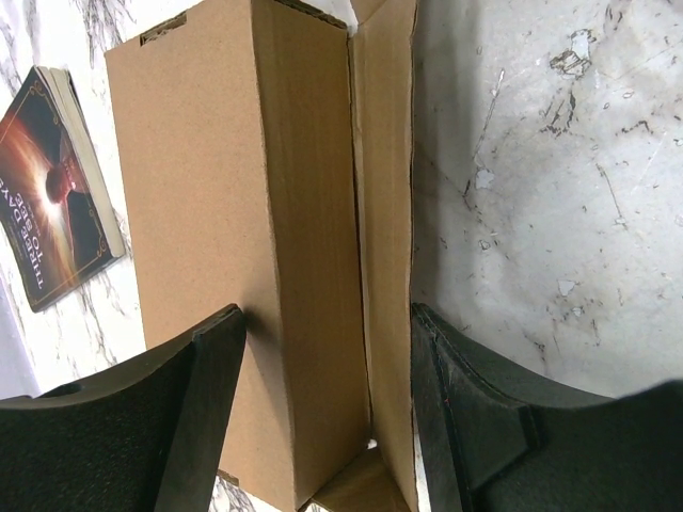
Which side edge of the image is the dark book not close to, right or left? -> right
Suppose you stand behind the camera facing the same way. Which shoulder, right or left, is the dark book closer to? -> left
